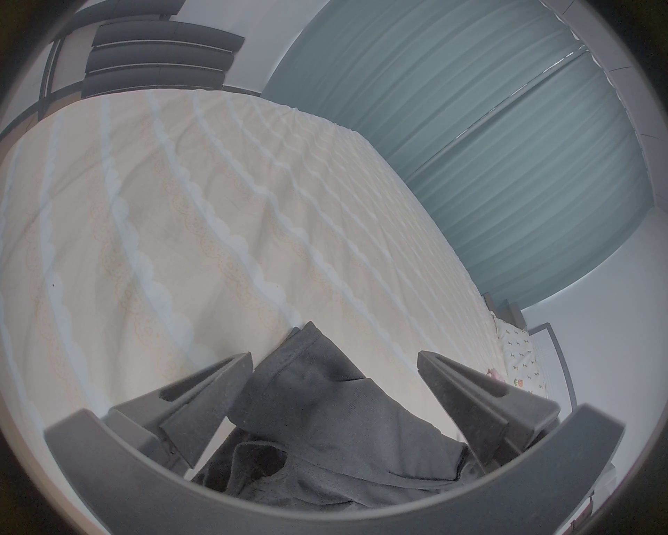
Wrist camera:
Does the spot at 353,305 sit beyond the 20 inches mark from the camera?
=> no
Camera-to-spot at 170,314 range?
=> I'd say 3.8 inches.
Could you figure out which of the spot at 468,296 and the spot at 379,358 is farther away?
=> The spot at 468,296 is further.
